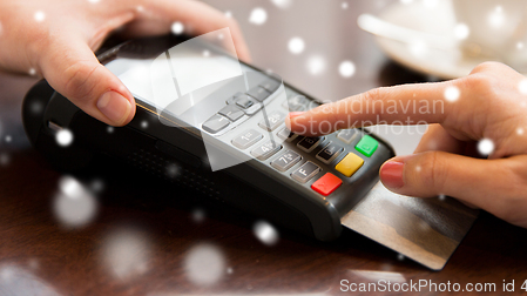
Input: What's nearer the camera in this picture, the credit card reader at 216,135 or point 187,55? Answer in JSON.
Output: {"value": "credit card reader at 216,135"}
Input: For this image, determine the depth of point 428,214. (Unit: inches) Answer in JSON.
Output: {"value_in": 13.4}
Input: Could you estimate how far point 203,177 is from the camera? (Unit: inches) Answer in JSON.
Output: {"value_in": 13.5}
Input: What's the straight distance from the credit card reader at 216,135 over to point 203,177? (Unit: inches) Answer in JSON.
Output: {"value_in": 0.8}
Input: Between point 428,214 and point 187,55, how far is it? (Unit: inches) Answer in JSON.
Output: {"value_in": 5.8}
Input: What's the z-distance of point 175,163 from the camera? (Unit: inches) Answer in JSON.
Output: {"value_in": 13.6}
